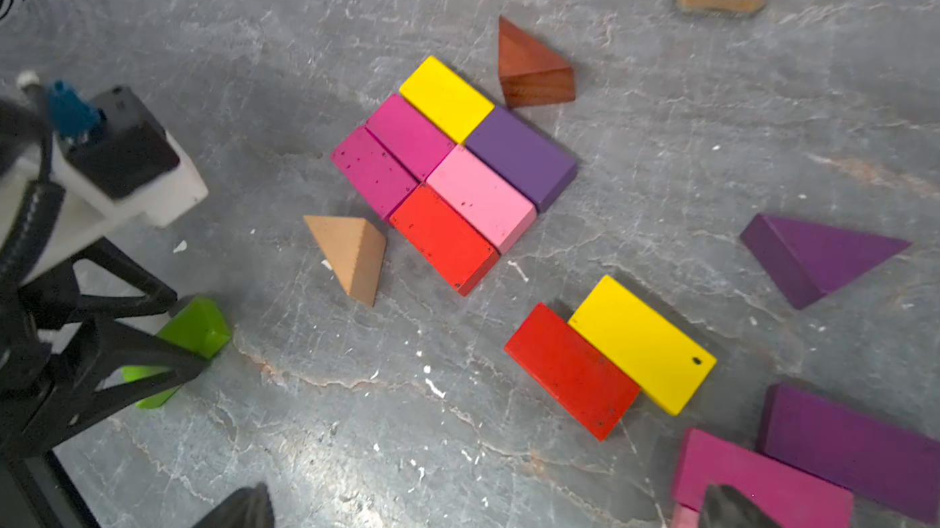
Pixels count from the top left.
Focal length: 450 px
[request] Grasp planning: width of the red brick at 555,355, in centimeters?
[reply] About 2.9 cm
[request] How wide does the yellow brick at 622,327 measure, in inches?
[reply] About 1.2 in
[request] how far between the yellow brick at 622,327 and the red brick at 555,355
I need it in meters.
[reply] About 0.034 m
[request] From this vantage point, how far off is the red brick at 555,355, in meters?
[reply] About 0.216 m
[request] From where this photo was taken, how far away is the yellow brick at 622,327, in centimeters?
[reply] About 21.3 cm
